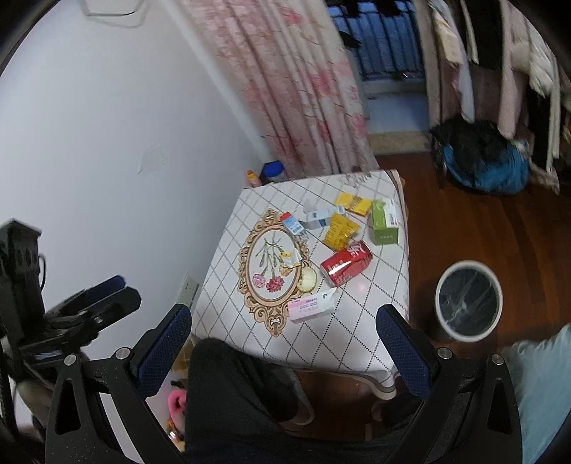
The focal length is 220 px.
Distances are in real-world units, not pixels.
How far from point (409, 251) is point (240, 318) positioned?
78.8cm

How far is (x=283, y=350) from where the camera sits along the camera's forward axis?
1.457 ft

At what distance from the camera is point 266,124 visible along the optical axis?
3.505 feet

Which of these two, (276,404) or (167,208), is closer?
(276,404)

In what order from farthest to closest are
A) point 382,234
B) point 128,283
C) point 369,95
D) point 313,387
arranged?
point 369,95 > point 313,387 > point 128,283 > point 382,234

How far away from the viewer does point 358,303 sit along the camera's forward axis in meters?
0.441

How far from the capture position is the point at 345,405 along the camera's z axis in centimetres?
63.1

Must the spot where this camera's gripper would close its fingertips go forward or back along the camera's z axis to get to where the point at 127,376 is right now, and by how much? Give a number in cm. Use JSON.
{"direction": "back", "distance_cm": 7.8}

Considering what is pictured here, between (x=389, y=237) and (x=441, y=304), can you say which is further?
(x=441, y=304)

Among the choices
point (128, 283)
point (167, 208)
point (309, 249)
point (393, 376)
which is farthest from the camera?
point (167, 208)

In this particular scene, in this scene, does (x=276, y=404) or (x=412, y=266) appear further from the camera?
(x=412, y=266)

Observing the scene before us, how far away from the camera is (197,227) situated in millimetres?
985

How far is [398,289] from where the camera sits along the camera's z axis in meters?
0.417

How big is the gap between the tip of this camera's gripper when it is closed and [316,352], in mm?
351

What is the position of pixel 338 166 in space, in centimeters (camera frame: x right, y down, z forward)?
(34.4, -47.5, 129.4)

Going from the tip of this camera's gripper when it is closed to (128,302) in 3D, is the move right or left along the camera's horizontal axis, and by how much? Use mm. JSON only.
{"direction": "left", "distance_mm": 111}

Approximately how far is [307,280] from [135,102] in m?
0.956

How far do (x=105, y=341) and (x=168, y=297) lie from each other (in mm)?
346

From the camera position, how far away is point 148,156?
2.397 feet

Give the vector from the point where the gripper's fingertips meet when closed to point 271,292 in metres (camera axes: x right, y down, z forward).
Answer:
(-0.030, 0.088, 0.413)

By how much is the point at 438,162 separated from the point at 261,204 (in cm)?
110.8

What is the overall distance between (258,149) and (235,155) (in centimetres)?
28.5

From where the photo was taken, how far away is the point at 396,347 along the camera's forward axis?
0.082 meters

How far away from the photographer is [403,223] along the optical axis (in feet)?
1.676

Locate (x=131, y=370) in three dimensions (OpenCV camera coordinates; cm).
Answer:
(-5.6, 4.8, 5.7)

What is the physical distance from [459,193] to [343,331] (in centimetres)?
108.3

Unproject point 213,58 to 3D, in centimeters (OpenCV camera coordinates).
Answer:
(-41.7, -110.0, 92.5)
